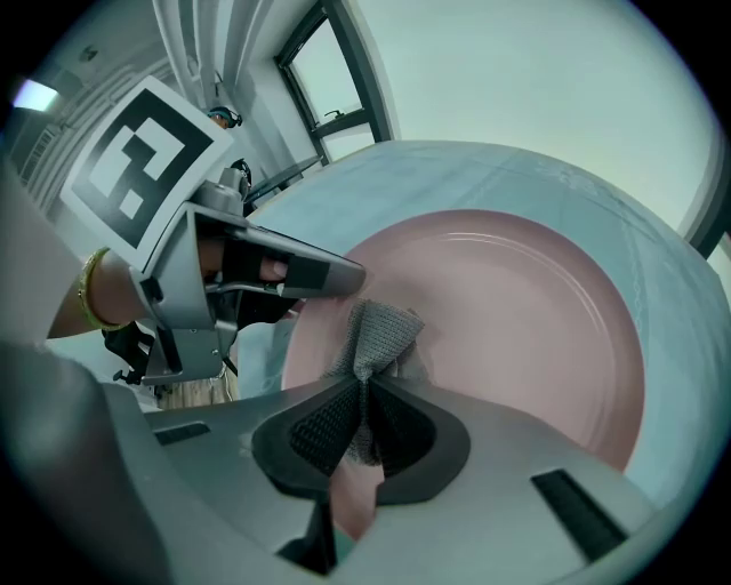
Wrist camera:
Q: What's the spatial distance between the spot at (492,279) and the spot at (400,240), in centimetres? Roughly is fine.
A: Around 10 centimetres.
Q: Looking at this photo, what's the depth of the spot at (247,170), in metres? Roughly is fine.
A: I'd estimate 1.55 metres.
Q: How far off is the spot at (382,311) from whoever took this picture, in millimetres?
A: Roughly 114 millimetres.
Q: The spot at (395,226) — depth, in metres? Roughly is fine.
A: It's about 0.16 metres away.
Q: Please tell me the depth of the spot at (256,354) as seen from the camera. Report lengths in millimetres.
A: 172 millimetres or so.
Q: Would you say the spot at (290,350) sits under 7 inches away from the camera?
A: yes
